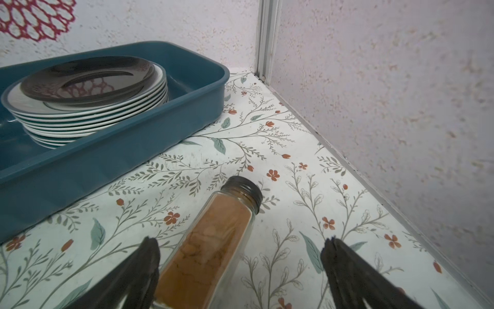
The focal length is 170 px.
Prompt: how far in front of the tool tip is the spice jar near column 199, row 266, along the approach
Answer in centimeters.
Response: 1.0 cm

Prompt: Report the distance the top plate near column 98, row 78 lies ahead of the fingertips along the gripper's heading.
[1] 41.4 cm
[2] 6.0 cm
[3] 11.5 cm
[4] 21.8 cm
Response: 4

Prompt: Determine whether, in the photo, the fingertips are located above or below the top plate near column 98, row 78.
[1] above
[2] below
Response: 2

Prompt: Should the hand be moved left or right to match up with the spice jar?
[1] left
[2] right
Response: 1

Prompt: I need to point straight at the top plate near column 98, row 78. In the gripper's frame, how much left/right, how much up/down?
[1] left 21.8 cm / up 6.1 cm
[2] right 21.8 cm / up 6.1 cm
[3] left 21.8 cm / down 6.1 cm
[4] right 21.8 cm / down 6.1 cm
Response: 1

